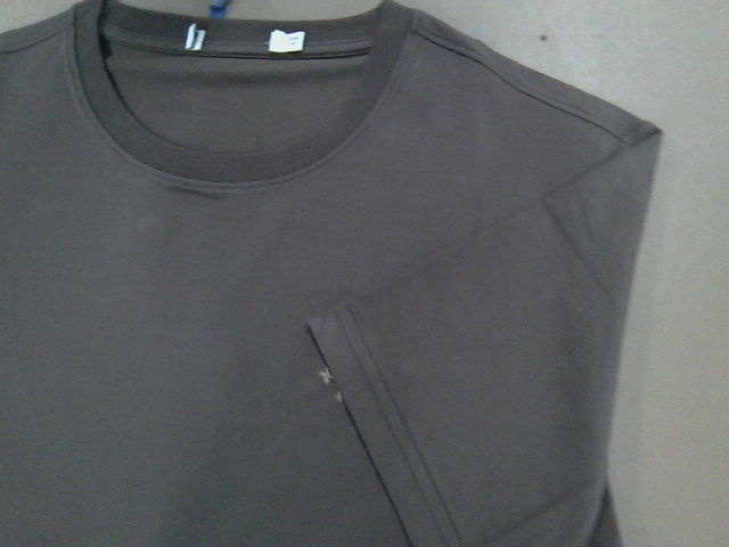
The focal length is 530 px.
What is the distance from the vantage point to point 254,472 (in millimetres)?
262

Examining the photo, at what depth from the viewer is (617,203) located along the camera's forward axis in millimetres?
268

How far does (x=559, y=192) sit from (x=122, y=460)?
0.263 metres

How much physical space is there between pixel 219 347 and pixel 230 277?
37mm

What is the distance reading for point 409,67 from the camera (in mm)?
291

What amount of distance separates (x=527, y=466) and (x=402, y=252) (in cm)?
12.1

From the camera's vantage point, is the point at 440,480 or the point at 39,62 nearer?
the point at 440,480

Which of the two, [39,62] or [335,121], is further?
[39,62]

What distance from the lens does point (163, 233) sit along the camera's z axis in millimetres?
289

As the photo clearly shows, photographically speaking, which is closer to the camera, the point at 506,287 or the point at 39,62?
the point at 506,287

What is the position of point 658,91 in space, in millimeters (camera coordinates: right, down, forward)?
(155, -95, 277)

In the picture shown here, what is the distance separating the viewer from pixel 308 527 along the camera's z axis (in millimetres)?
256

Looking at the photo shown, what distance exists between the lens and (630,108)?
277 mm

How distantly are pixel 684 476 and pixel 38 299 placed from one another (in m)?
0.341

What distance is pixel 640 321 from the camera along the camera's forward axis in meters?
0.260

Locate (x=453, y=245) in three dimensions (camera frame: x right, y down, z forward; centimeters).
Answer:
(4.6, -1.4, 27.3)

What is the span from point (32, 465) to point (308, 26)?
11.01 inches

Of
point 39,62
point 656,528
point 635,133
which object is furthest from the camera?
point 39,62

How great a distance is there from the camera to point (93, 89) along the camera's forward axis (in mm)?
306

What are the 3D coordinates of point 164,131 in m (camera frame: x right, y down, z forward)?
(-0.114, -0.080, 0.299)

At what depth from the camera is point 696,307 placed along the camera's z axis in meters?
0.258

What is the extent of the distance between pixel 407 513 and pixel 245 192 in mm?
184

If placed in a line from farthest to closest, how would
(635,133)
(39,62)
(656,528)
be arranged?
(39,62) → (635,133) → (656,528)
